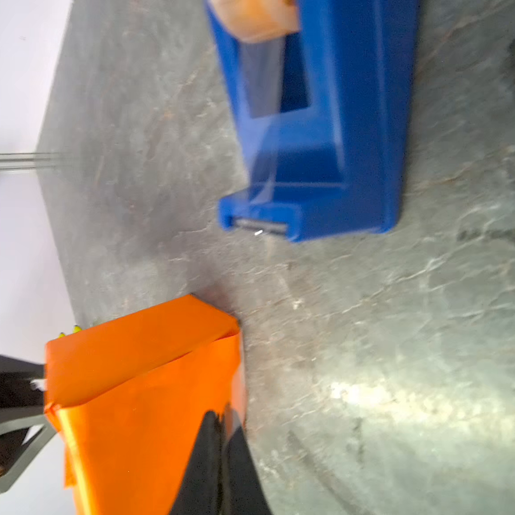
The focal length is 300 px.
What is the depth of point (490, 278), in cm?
11.8
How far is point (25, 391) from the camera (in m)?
0.26
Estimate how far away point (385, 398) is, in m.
0.16
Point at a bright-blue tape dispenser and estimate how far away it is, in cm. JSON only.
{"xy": [341, 139], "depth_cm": 10.3}
